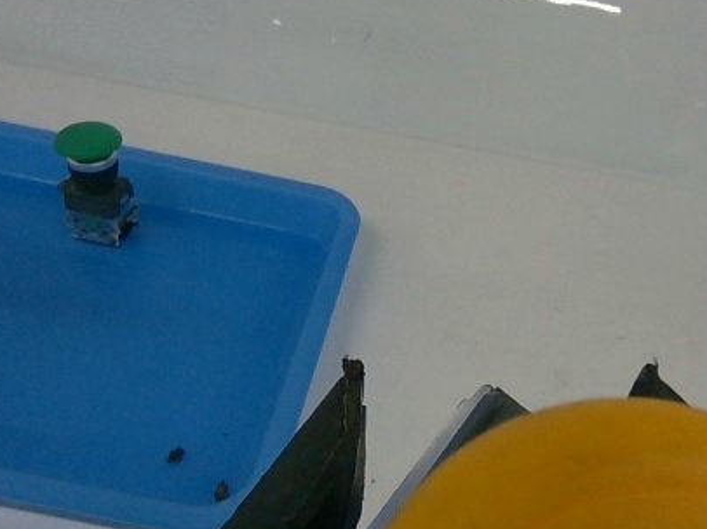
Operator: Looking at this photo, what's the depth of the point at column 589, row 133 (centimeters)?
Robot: 62.0 cm
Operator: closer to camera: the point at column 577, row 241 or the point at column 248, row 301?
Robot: the point at column 248, row 301
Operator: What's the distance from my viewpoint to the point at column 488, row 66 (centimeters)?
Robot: 60.8 cm
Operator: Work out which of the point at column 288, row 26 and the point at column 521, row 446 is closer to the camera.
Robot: the point at column 521, row 446
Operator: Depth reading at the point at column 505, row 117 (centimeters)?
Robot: 62.4 cm
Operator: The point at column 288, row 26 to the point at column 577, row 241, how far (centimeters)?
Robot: 31.2 cm
